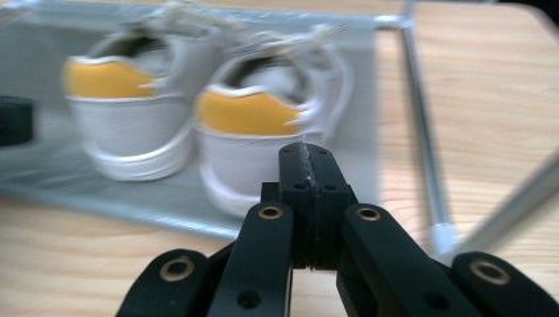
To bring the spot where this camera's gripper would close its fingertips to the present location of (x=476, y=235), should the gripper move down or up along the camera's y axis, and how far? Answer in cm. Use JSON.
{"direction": "down", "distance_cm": 1.9}

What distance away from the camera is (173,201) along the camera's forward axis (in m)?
0.16

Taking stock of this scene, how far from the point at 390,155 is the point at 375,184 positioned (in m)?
0.03

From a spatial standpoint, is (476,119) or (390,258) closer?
(390,258)

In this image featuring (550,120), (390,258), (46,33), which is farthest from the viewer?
(46,33)

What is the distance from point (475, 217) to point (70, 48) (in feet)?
1.19

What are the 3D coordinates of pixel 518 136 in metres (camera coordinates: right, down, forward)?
(0.160, -0.015, 0.188)

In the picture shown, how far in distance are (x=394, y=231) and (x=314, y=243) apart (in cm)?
2.3

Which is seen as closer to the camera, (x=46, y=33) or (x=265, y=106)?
(x=265, y=106)

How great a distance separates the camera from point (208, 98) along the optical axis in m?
0.11

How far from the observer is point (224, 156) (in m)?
0.13

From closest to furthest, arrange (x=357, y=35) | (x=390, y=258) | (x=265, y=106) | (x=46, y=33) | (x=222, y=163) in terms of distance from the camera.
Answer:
(x=390, y=258), (x=265, y=106), (x=222, y=163), (x=357, y=35), (x=46, y=33)

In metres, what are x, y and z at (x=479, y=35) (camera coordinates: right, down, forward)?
(0.193, -0.120, 0.273)

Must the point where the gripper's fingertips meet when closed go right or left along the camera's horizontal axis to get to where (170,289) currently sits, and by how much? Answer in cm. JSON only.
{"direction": "left", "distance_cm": 2.9}

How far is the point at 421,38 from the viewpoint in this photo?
27.2cm

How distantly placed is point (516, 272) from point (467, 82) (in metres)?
0.22

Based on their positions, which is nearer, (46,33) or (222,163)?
(222,163)

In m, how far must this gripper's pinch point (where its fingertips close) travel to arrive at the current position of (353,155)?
0.08

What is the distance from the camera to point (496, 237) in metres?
0.09

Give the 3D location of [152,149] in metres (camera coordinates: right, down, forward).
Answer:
(-0.071, -0.005, 0.161)

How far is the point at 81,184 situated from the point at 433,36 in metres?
0.32

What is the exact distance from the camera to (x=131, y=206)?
0.504ft

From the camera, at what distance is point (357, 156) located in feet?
0.59

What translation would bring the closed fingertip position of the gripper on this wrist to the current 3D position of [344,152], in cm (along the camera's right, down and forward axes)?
(3.3, -1.2, 6.9)

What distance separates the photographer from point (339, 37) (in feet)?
0.89

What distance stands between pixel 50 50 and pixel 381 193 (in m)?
0.33

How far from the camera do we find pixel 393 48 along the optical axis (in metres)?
0.26
